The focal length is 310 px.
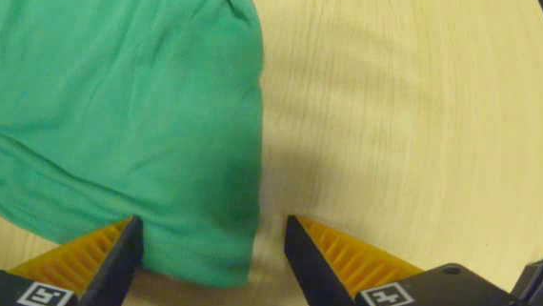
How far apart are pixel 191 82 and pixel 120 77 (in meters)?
0.039

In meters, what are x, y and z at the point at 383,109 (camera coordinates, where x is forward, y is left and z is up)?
(0.163, -0.064, 0.025)

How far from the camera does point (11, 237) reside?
118mm

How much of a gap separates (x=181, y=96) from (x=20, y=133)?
0.095 metres

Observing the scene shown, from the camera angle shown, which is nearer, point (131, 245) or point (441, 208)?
point (131, 245)

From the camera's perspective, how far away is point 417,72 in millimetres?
171

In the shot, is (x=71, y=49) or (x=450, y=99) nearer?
(x=71, y=49)

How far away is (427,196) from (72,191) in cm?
18.9

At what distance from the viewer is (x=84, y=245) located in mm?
106

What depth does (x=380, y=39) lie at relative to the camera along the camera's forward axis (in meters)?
0.171

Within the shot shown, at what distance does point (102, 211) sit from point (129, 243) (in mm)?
29

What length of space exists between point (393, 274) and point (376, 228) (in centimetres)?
5.3

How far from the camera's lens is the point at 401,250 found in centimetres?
15.2

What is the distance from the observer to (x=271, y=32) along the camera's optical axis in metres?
0.161

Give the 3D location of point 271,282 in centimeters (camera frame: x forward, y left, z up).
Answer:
(14.0, -0.3, -7.3)

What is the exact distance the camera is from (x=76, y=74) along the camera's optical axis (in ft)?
0.445

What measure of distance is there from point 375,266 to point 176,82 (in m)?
0.133

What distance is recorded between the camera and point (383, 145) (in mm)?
159

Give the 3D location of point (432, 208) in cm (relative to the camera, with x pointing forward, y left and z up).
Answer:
(15.8, -9.4, -4.1)

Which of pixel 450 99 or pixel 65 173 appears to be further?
pixel 450 99

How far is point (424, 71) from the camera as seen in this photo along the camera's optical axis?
17.3 cm
